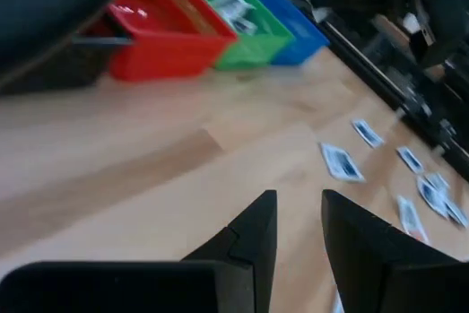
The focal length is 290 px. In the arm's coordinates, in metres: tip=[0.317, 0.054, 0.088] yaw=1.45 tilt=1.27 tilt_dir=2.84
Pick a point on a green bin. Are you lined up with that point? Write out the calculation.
Green bin: pixel (251, 53)
Where the gripper would land if lowered vertically: (203, 303)
Offset right in the image ≈ -0.011 m, after correcting for the viewing angle (in raw pixels, the point is right of the landing spot)
Offset up in the image ≈ 0.260 m
Image right, in the arm's axes = (cos(yaw), sin(yaw)) = (cos(1.45), sin(1.45)) = (0.121, 0.993)
Image up, in the arm's axes = (-sin(yaw), cos(yaw)) = (-0.993, 0.121)
Move = offset right × image right + offset up × image up = -0.011 × (0.121, 0.993) + 0.260 × (-0.993, 0.121) = (-0.260, 0.021) m
New position = tip + move = (0.317, 0.054) + (-0.260, 0.021) = (0.057, 0.075) m
Length of the move = √((-0.260)² + 0.021²) = 0.261 m
Lined up (within 0.02 m)? 0.261 ≥ 0.02, so no
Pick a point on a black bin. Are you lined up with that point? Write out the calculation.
Black bin: pixel (72, 69)
Where the gripper would land if lowered vertically: (203, 303)
Offset right in the image ≈ -0.124 m
Offset up in the image ≈ 0.103 m
Image right, in the arm's axes = (cos(yaw), sin(yaw)) = (cos(1.45), sin(1.45)) = (0.121, 0.993)
Image up, in the arm's axes = (-sin(yaw), cos(yaw)) = (-0.993, 0.121)
Move = offset right × image right + offset up × image up = -0.124 × (0.121, 0.993) + 0.103 × (-0.993, 0.121) = (-0.117, -0.111) m
New position = tip + move = (0.317, 0.054) + (-0.117, -0.111) = (0.200, -0.057) m
Length of the move = √((-0.117)² + (-0.111)²) = 0.161 m
Lined up (within 0.02 m)? 0.161 ≥ 0.02, so no
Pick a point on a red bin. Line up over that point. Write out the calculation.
Red bin: pixel (184, 36)
Where the gripper would land if lowered vertically: (203, 303)
Offset right in the image ≈ -0.075 m
Offset up in the image ≈ 0.160 m
Image right, in the arm's axes = (cos(yaw), sin(yaw)) = (cos(1.45), sin(1.45)) = (0.121, 0.993)
Image up, in the arm's axes = (-sin(yaw), cos(yaw)) = (-0.993, 0.121)
Move = offset right × image right + offset up × image up = -0.075 × (0.121, 0.993) + 0.160 × (-0.993, 0.121) = (-0.168, -0.055) m
New position = tip + move = (0.317, 0.054) + (-0.168, -0.055) = (0.149, -0.001) m
Length of the move = √((-0.168)² + (-0.055)²) = 0.177 m
Lined up to begin with (within 0.02 m)? 0.177 ≥ 0.02, so no
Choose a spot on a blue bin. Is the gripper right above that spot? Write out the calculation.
Blue bin: pixel (311, 40)
Where the gripper would land if lowered vertically: (203, 303)
Offset right in the image ≈ 0.064 m
Offset up in the image ≈ 0.347 m
Image right, in the arm's axes = (cos(yaw), sin(yaw)) = (cos(1.45), sin(1.45)) = (0.121, 0.993)
Image up, in the arm's axes = (-sin(yaw), cos(yaw)) = (-0.993, 0.121)
Move = offset right × image right + offset up × image up = 0.064 × (0.121, 0.993) + 0.347 × (-0.993, 0.121) = (-0.337, 0.106) m
New position = tip + move = (0.317, 0.054) + (-0.337, 0.106) = (-0.020, 0.160) m
Length of the move = √((-0.337)² + 0.106²) = 0.353 m
Lined up (within 0.02 m)? 0.353 ≥ 0.02, so no
